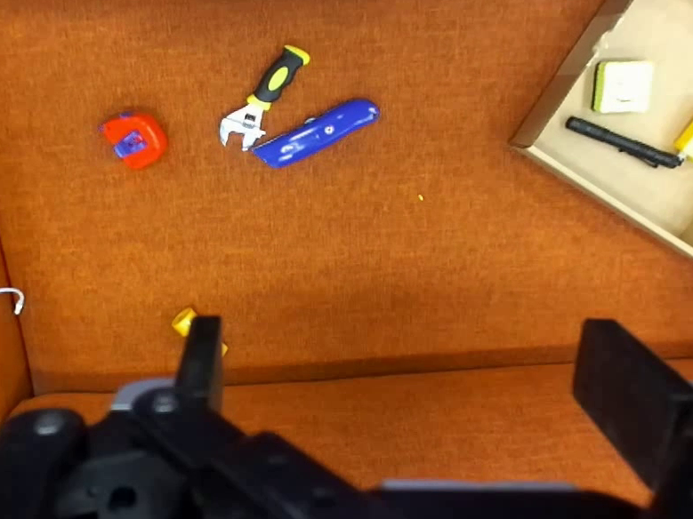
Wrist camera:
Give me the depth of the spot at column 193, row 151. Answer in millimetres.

About 699 mm.

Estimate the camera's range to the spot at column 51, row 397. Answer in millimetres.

About 753 mm.

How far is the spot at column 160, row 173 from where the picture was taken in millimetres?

About 701 mm.

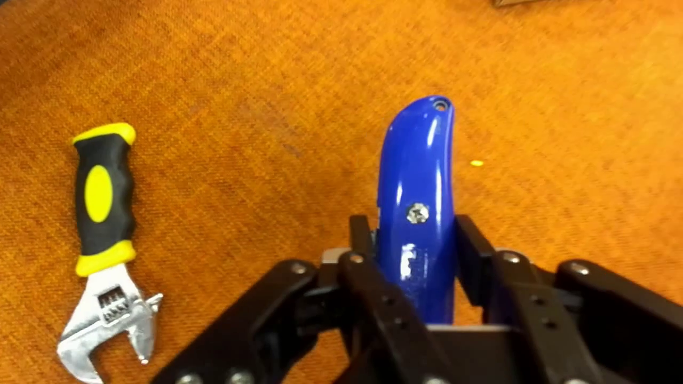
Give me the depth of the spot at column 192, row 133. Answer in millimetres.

About 210 mm.

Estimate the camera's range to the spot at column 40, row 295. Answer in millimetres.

About 184 mm.

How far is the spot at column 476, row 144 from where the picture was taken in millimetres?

About 228 mm.

